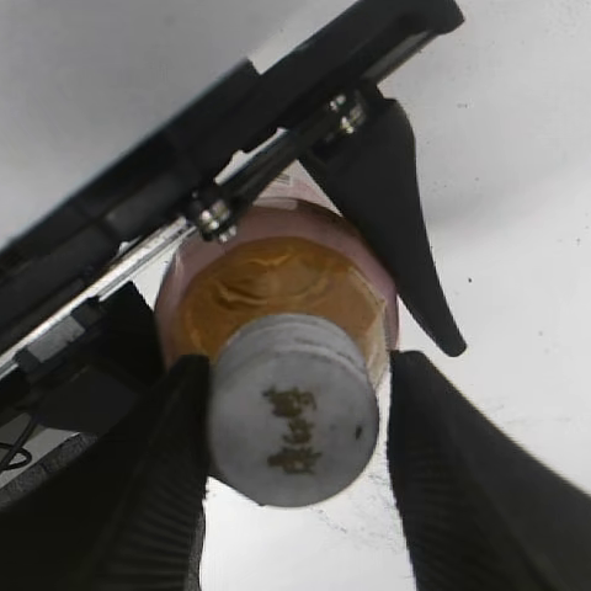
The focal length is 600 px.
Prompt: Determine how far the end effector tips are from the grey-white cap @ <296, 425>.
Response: 0.9in

